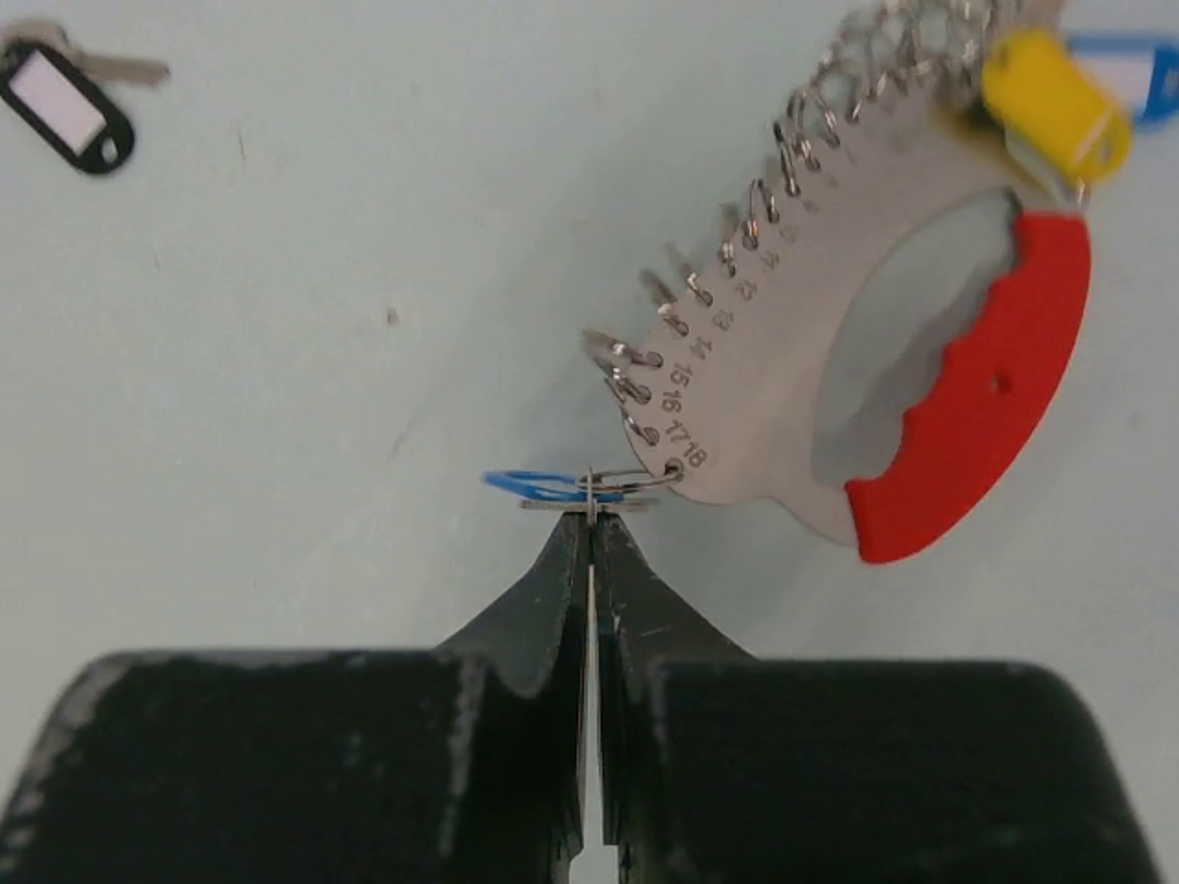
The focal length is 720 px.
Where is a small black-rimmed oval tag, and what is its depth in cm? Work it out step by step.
Position in the image: (46, 91)
Edges: (36, 132), (90, 79)
Span in the image = √((90 − 36)² + (132 − 79)²) = 76 px
Actual span ≈ 2.3 cm
Distance from the camera = focal length × actual span ÷ span in the image = 720 × 2.3 ÷ 76 = 21.8 cm
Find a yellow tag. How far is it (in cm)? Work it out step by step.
Position in the image: (1038, 91)
Edges: (995, 47), (1116, 168)
Span in the image = √((1116 − 995)² + (168 − 47)²) = 171 px
Actual span ≈ 4.5 cm
Distance from the camera = focal length × actual span ÷ span in the image = 720 × 4.5 ÷ 171 = 18.9 cm
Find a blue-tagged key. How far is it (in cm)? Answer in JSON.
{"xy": [1135, 65], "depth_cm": 19.7}
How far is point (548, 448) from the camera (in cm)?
20.5
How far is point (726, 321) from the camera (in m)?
0.178
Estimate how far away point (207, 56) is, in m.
0.215
